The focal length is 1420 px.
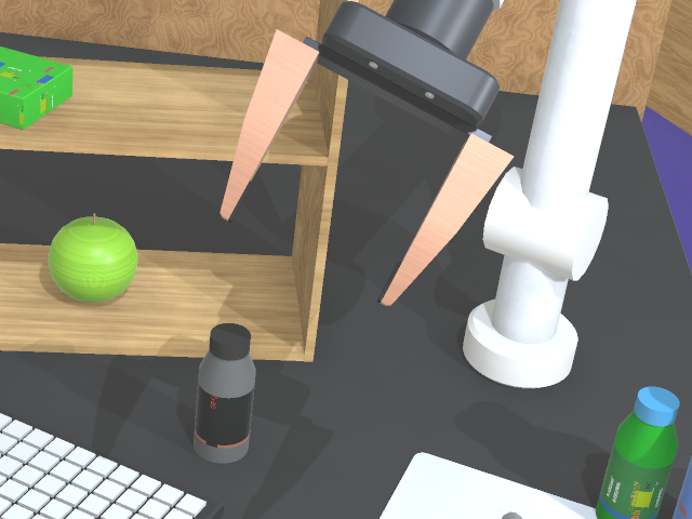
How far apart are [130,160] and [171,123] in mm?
364

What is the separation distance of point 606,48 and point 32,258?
0.546 m

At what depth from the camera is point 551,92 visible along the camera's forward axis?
1.104 metres

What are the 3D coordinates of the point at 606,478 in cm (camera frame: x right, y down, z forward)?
(19.4, 16.3, 105.8)

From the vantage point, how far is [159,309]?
123.4cm

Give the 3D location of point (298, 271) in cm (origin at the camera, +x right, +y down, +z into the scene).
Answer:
(-4.2, 1.1, 127.2)

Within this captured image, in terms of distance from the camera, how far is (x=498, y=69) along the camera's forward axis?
172.4 centimetres

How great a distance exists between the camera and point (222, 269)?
1301 millimetres

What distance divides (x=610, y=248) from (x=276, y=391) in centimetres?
43.9

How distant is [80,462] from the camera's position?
103.7cm

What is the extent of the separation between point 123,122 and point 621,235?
0.579 meters

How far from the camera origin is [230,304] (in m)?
1.254

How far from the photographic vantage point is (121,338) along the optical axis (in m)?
1.190

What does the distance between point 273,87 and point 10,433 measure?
0.426m

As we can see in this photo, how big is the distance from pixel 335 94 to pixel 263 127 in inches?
12.86

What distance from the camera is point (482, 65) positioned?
1.722m

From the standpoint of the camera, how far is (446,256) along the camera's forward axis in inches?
54.45

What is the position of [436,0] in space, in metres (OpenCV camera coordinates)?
(0.048, -0.139, 0.759)
